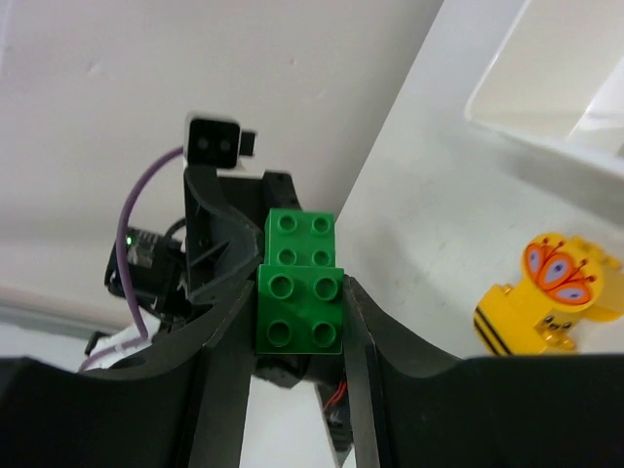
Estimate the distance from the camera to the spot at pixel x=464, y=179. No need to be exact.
The camera sees the spot at pixel x=464, y=179 at a depth of 41 cm.
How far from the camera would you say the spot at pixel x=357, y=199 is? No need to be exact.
Seen from the camera, the spot at pixel x=357, y=199 lies at a depth of 63 cm.
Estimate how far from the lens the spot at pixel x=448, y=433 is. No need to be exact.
The distance between the camera and the spot at pixel x=448, y=433 comes out to 4 cm.
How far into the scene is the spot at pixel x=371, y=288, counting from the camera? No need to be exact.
The estimated depth of the spot at pixel x=371, y=288 from the camera is 51 cm.
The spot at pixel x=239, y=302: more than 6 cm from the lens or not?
yep
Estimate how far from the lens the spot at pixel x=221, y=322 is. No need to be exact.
The camera sees the spot at pixel x=221, y=322 at a depth of 10 cm.
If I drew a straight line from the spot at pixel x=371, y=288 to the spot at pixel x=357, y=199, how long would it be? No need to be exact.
Measured in 3D, the distance from the spot at pixel x=371, y=288 to the spot at pixel x=357, y=199 is 18 cm.
